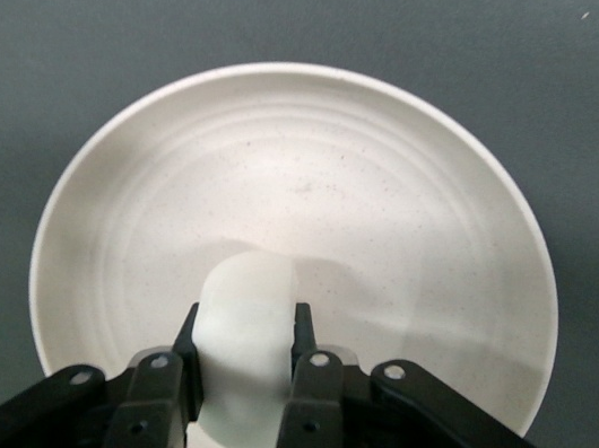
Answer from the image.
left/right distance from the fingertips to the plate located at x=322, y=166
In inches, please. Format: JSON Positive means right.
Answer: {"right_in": 1.1}
